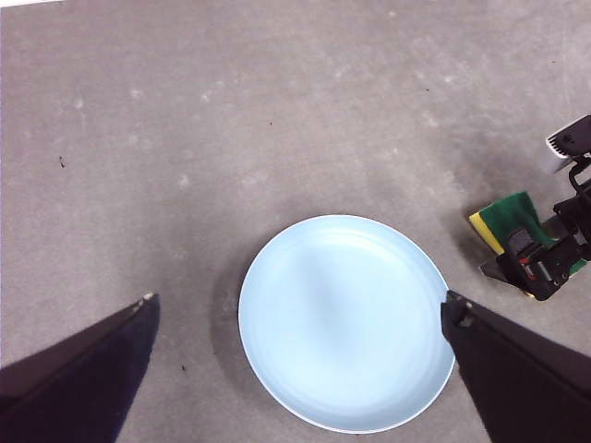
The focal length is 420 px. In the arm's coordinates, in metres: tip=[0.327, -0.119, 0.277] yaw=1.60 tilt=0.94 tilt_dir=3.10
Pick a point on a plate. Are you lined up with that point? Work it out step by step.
Plate: pixel (347, 323)
Where the gripper would land, going straight down: (273, 426)
Error right in the picture ≈ 0.068 m
Error up in the picture ≈ 0.089 m
Picture right, in the arm's axes = (cos(yaw), sin(yaw)) = (cos(1.60), sin(1.60)) = (-0.029, 1.000)
Picture up, in the arm's axes = (-sin(yaw), cos(yaw)) = (-1.000, -0.029)
Move = error right · picture right + error up · picture up = 0.068 · (-0.029, 1.000) + 0.089 · (-1.000, -0.029) = (-0.091, 0.065) m
Goal = tip + move = (0.327, -0.119) + (-0.091, 0.065) = (0.236, -0.054) m
Distance to move = √((-0.091)² + 0.065²) = 0.112 m
Lined up (within 0.02 m)? 0.112 ≥ 0.02, so no
